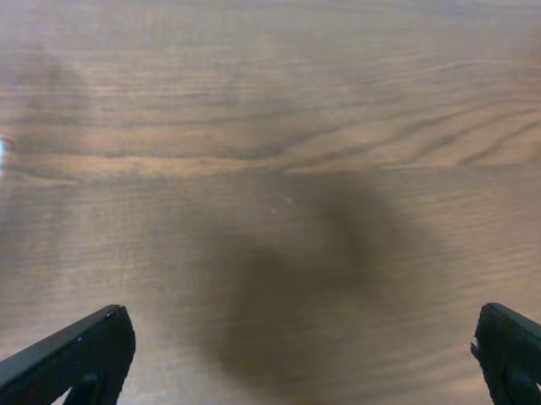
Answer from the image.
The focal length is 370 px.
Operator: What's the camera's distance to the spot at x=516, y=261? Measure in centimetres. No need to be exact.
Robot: 25 cm
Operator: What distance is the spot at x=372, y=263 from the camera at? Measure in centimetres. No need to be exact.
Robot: 24 cm
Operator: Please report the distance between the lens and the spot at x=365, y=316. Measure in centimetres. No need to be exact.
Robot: 22 cm
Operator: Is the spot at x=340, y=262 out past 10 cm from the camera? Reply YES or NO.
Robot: YES
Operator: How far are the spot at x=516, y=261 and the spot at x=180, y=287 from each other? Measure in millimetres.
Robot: 229 mm
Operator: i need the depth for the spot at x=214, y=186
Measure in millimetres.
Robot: 257 mm
